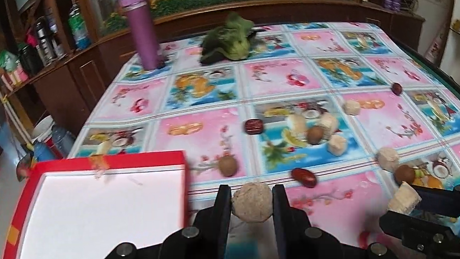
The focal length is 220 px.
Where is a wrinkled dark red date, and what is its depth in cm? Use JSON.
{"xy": [303, 175], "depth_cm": 21.5}
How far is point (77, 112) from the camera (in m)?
1.18
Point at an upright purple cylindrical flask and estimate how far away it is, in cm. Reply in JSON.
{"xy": [141, 26], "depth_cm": 40.1}
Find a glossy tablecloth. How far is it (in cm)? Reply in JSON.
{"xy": [322, 74], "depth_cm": 38.2}
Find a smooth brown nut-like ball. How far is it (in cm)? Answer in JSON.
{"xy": [228, 166], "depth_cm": 22.9}
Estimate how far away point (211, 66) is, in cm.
44.2
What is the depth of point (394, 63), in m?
0.42
